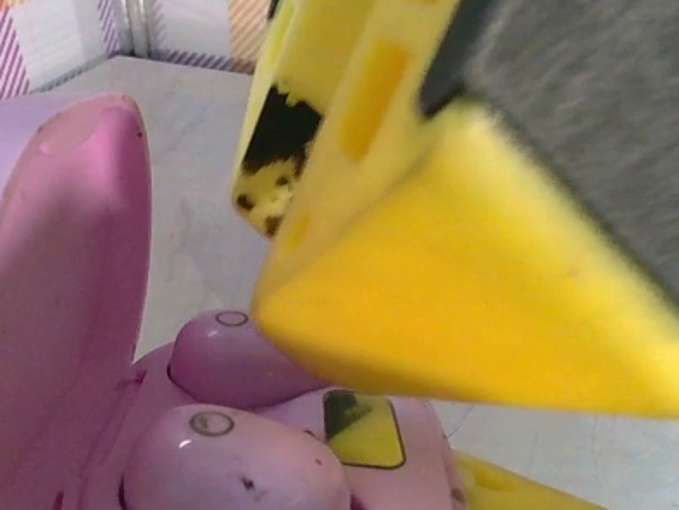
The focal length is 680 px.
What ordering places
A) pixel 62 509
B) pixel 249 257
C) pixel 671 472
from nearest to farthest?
pixel 62 509, pixel 671 472, pixel 249 257

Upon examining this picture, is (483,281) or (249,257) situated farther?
(249,257)

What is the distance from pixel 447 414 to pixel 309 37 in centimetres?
25.7

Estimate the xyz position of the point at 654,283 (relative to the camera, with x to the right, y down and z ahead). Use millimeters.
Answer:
(19, 2, 44)

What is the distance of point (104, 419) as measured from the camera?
74 millimetres

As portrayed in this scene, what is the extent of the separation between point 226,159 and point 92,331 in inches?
17.75

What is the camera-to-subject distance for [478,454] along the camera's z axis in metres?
0.303

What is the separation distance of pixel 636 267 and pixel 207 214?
43.2 centimetres

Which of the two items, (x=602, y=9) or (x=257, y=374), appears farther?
(x=257, y=374)

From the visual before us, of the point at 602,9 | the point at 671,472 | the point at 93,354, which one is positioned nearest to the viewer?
the point at 602,9

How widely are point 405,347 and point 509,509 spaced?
0.086ft

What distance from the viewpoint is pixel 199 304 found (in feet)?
1.249

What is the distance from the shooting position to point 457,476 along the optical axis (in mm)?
70

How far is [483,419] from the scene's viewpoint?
1.051 feet

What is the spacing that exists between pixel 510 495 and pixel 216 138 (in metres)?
0.511

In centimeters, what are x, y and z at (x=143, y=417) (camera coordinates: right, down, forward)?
(-2.2, 1.8, 7.3)

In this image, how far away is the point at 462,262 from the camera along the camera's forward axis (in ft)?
0.150

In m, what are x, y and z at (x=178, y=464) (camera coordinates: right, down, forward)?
(-0.014, 0.018, 0.058)

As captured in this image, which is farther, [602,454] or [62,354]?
[602,454]

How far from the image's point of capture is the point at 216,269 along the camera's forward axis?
1.339 ft

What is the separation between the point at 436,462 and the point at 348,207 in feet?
0.110

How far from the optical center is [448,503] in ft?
0.216

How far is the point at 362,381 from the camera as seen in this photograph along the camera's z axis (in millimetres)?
66
